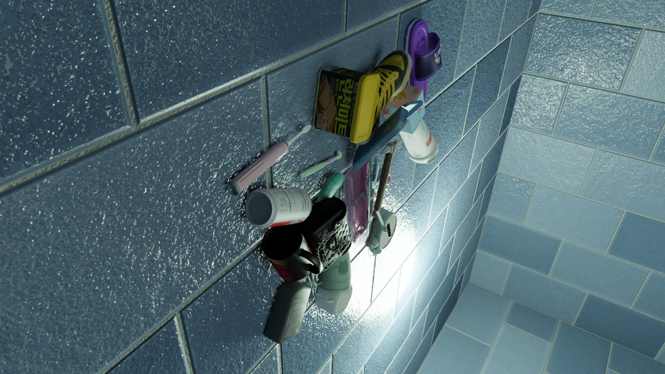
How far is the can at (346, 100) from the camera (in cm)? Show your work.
Edges: (352, 70), (352, 142)
Real span across the view ≈ 14.2 cm
Span in the image = 142 − 70 = 72 px
Focal length ≈ 480 px
Distance = focal length × real span ÷ span in the image = 480 × 14.2 ÷ 72 = 94.7 cm
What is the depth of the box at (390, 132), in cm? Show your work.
Edges: (352, 166), (421, 100)
Real span across the view ≈ 21.8 cm
Span in the image = √((421 − 352)² + (166 − 100)²) = 95 px
Distance = focal length × real span ÷ span in the image = 480 × 21.8 ÷ 95 = 110.1 cm
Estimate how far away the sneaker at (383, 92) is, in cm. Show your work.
Edges: (407, 52), (349, 138)
Real span across the view ≈ 22.5 cm
Span in the image = √((407 − 349)² + (138 − 52)²) = 104 px
Distance = focal length × real span ÷ span in the image = 480 × 22.5 ÷ 104 = 103.8 cm
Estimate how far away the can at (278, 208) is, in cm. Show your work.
Edges: (244, 208), (312, 207)
Real span across the view ≈ 12.5 cm
Span in the image = √((312 − 244)² + (208 − 207)²) = 68 px
Distance = focal length × real span ÷ span in the image = 480 × 12.5 ÷ 68 = 88.2 cm
